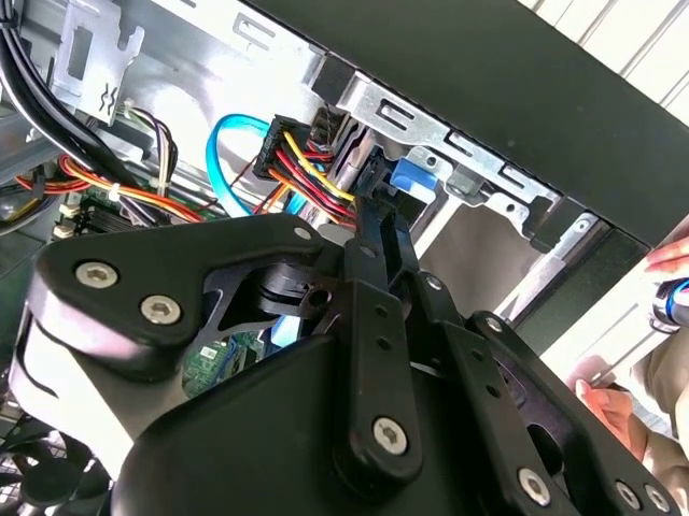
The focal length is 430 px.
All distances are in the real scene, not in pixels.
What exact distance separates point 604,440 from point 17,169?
0.925ft

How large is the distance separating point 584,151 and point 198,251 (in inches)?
4.65

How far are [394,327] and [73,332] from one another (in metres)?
0.059

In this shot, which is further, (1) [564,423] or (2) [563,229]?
(2) [563,229]

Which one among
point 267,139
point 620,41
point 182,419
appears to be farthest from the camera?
point 620,41

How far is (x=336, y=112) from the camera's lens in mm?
268

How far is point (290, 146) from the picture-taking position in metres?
0.155

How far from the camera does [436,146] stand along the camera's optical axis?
0.136 metres

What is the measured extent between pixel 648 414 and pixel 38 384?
84.0 cm

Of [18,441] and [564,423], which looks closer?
[564,423]

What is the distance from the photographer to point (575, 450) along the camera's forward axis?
0.088 meters

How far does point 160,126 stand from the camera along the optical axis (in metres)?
0.253

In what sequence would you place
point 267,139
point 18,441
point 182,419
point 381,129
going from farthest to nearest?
point 18,441 → point 267,139 → point 381,129 → point 182,419

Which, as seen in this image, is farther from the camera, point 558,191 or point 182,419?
point 558,191

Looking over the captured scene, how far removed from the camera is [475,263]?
0.795ft

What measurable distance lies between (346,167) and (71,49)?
6.63 inches

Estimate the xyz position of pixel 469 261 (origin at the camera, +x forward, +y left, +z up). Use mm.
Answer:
(249, -74, -4)

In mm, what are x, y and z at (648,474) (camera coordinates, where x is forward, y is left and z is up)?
(85, -62, -44)

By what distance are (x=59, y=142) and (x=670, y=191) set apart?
246 mm

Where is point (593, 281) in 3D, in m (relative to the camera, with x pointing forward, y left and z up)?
(0.156, -0.092, -0.009)

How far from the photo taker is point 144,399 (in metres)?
0.067

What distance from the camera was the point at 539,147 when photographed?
0.430ft

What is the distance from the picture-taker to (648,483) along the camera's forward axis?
0.272 ft
